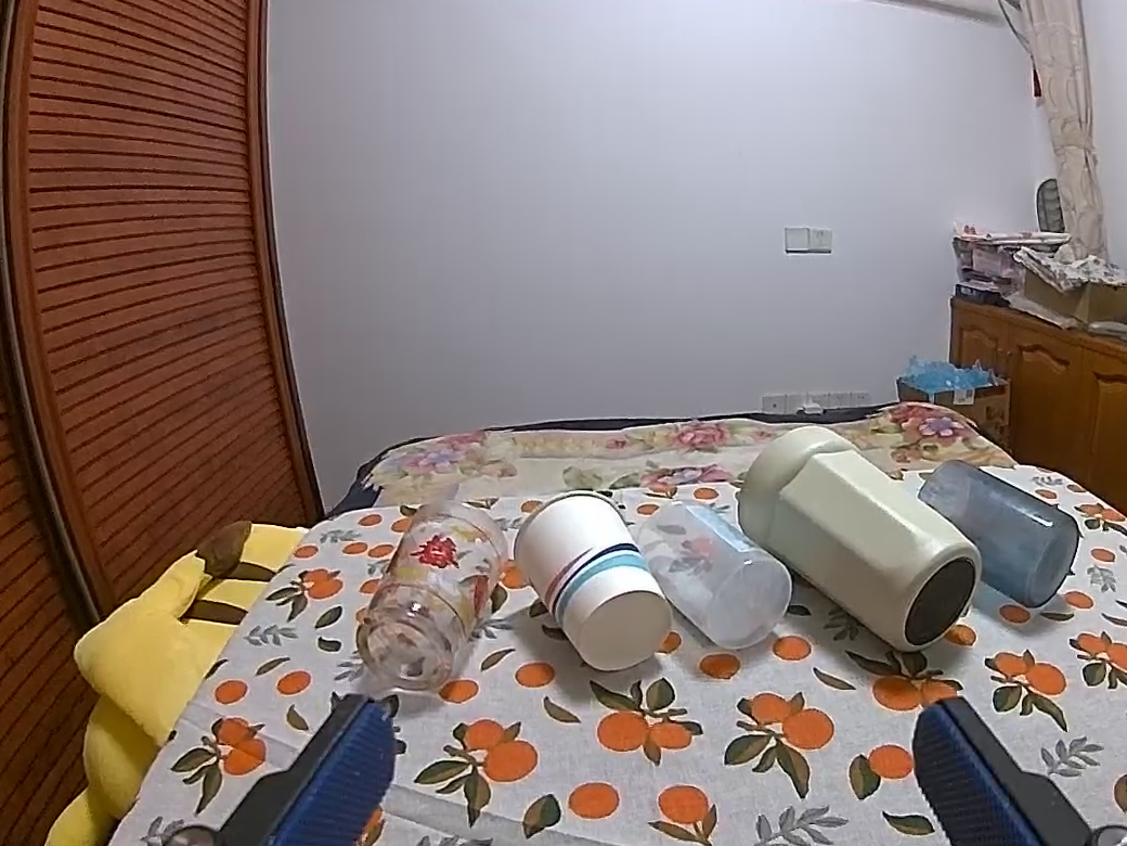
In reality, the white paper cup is fifty-five millimetres wide.
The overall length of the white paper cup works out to one hundred one millimetres.
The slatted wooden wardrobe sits five hundred ninety-three millimetres from the camera.
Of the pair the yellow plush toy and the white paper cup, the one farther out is the yellow plush toy.
